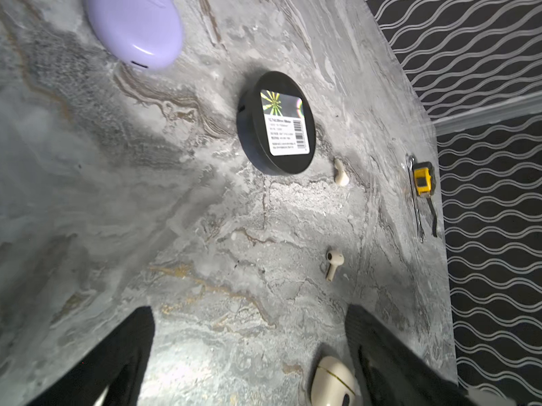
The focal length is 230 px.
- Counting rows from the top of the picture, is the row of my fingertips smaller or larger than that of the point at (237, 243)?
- Larger
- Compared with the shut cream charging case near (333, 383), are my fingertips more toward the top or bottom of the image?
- Top
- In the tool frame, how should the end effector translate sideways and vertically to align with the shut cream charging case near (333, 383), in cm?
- Right: 7.2 centimetres, down: 14.3 centimetres
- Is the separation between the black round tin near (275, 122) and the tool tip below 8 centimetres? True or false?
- False
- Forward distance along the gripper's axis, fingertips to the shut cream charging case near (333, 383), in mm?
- 45 millimetres
